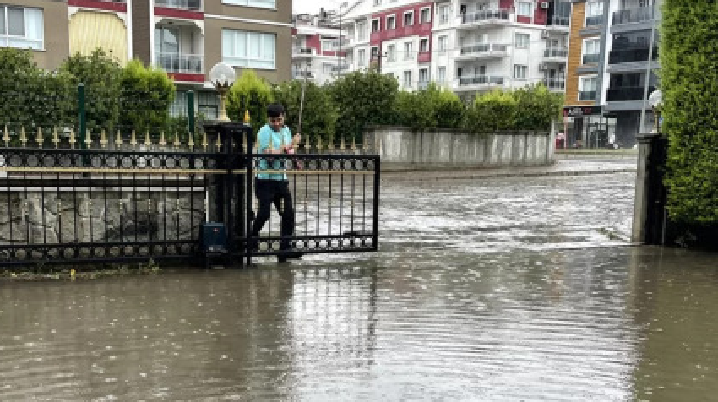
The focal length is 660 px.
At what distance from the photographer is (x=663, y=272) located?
8.10 meters

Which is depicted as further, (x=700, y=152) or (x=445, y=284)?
(x=700, y=152)

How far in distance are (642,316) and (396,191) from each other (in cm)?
1228

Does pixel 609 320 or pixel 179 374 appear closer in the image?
pixel 179 374

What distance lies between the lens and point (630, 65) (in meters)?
54.8

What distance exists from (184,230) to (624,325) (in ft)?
16.7

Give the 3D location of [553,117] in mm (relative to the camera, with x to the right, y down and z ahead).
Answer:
(8907, -3831, 30813)

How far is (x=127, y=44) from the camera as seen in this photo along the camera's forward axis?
3031 centimetres

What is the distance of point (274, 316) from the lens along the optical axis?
576cm

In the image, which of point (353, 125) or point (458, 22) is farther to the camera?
point (458, 22)

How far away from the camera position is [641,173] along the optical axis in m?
10.4

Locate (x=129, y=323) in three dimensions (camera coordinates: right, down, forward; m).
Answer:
(-1.93, 1.03, 5.41)

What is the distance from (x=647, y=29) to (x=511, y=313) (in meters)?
53.7

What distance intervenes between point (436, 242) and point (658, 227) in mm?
3431

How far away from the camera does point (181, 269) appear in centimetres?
773

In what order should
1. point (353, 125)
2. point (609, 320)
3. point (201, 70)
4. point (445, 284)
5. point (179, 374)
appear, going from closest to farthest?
point (179, 374)
point (609, 320)
point (445, 284)
point (353, 125)
point (201, 70)

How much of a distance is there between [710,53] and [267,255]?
650 cm

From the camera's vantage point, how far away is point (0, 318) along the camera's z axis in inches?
214

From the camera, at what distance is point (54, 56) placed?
28.2 meters

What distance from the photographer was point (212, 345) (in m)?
4.89

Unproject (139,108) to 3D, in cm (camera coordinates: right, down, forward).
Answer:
(-511, -214, 1510)

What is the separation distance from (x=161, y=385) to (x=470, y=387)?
1.96 m

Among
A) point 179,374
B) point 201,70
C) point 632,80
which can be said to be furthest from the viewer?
point 632,80
